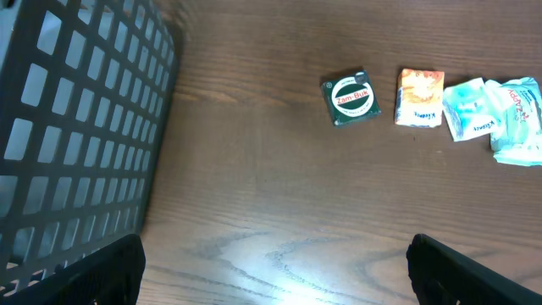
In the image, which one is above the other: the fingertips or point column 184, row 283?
In the image, the fingertips are above point column 184, row 283.
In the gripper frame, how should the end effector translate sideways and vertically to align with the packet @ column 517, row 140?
The alignment correction needed for the packet @ column 517, row 140 in the gripper frame is 30.6 cm right and 6.3 cm down.
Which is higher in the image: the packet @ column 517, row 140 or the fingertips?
In the image, the packet @ column 517, row 140 appears higher than the fingertips.
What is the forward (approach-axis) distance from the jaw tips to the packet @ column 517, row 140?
Ignoring sideways offset, the packet @ column 517, row 140 is ahead of the fingertips along the tool axis by 24.3 cm.
